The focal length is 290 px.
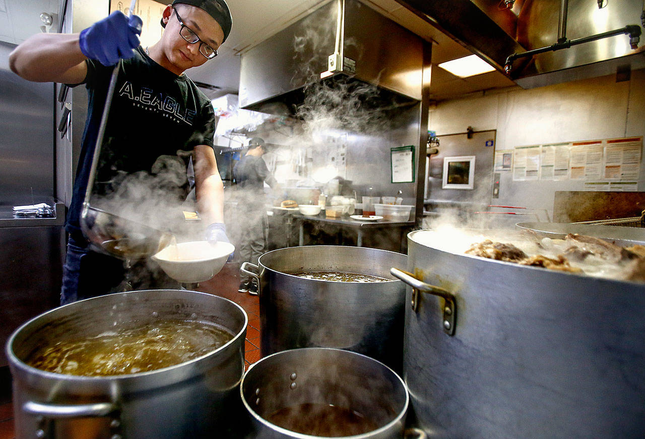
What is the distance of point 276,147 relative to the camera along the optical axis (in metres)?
5.78

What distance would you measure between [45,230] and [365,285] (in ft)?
7.82

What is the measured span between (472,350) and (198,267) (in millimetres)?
961

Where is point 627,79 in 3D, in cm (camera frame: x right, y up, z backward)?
(411, 188, -393)

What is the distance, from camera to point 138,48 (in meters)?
1.54

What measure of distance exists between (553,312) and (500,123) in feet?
19.2

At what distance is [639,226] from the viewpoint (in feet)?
8.07

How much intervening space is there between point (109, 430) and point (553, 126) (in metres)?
6.19

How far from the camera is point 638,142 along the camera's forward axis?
4.06 m

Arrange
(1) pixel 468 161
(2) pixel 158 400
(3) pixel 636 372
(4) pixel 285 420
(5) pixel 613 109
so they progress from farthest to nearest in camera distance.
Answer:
1. (1) pixel 468 161
2. (5) pixel 613 109
3. (4) pixel 285 420
4. (2) pixel 158 400
5. (3) pixel 636 372

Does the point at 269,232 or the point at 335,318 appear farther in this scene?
the point at 269,232

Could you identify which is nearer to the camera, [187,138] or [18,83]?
[187,138]

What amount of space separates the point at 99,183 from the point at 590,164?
6.00m

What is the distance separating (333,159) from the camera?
5133 millimetres

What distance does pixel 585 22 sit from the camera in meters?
1.88

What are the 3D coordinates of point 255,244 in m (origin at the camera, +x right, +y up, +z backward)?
(-1.05, -0.39, -4.58)

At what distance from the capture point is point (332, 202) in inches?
149

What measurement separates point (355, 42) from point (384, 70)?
47 centimetres

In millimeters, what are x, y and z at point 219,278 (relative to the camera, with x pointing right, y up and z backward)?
(-1520, -870, -4328)

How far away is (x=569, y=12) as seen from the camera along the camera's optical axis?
1941 mm

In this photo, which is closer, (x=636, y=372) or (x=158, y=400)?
(x=636, y=372)

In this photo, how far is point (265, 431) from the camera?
2.02 ft

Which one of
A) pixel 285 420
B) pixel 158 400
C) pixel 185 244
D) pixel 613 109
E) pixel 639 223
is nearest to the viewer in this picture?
pixel 158 400
